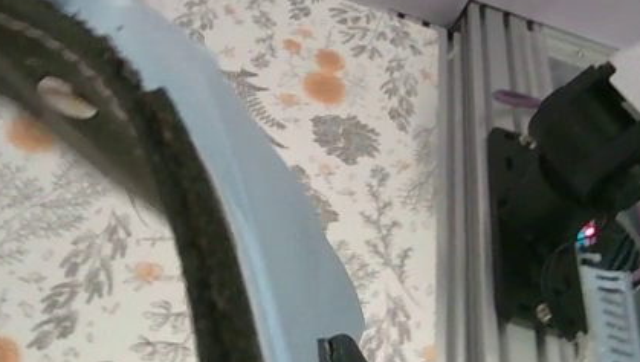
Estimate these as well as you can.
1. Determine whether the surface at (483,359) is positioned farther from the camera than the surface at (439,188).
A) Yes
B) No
B)
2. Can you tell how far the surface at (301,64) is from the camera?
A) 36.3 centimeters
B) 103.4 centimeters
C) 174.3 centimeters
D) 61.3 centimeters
D)
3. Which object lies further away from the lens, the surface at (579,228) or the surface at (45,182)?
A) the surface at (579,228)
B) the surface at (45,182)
A)
